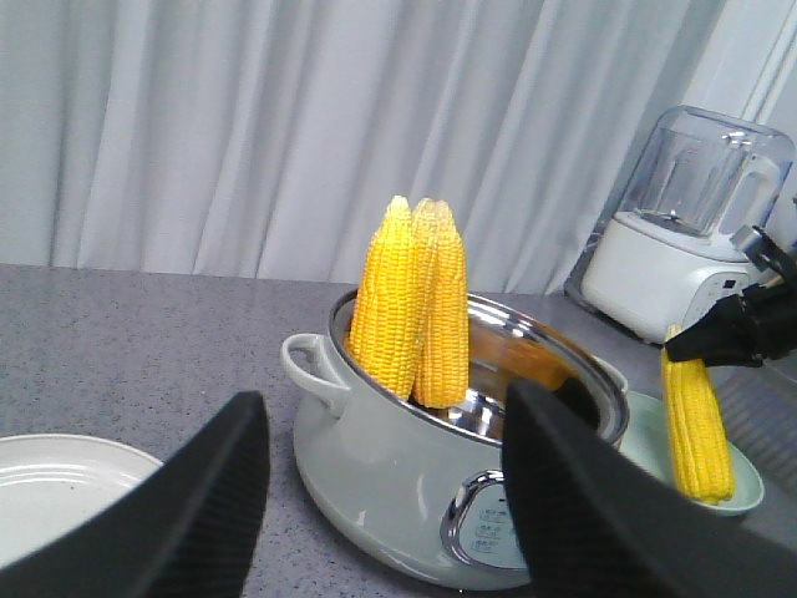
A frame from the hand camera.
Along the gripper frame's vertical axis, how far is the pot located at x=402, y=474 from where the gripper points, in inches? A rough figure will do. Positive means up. -7
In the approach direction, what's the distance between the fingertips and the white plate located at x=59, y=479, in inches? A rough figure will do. 9
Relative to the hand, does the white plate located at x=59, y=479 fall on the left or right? left
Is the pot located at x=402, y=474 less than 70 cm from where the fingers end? Yes
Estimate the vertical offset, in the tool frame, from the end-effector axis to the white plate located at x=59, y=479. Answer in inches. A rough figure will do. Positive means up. -8
